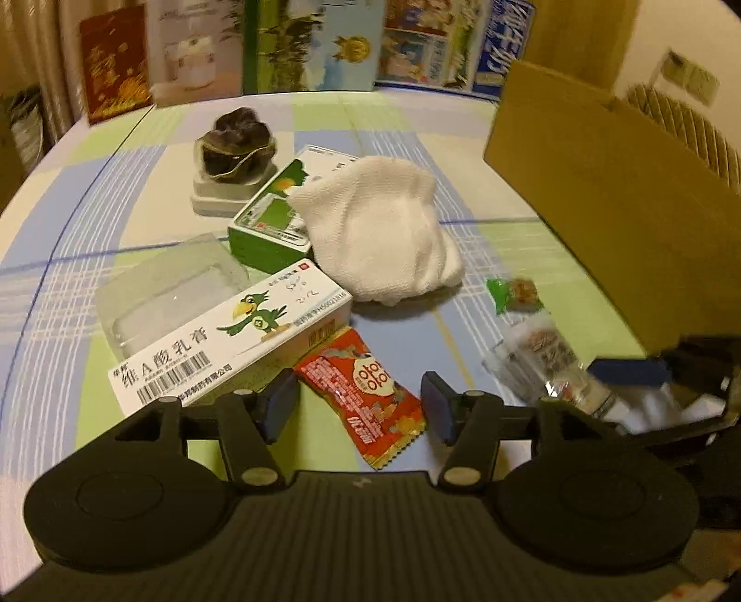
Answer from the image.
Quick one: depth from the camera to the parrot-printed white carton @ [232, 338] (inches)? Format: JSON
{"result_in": 5.9}
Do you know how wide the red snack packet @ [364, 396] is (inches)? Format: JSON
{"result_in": 1.2}
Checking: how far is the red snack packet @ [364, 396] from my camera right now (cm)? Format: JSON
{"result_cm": 15.4}
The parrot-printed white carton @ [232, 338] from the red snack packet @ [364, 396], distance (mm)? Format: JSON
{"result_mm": 66}
